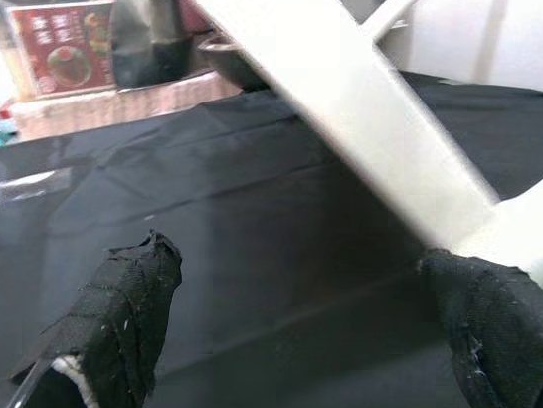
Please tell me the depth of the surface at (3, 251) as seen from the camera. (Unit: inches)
14.1 inches

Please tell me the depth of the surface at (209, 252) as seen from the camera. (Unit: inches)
12.7 inches

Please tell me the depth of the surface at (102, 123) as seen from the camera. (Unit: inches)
38.4 inches

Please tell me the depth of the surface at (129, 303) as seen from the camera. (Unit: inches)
2.9 inches

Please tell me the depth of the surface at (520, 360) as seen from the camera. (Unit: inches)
2.6 inches

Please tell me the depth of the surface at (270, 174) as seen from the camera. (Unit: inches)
17.1 inches

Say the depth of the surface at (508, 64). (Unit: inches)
24.6 inches

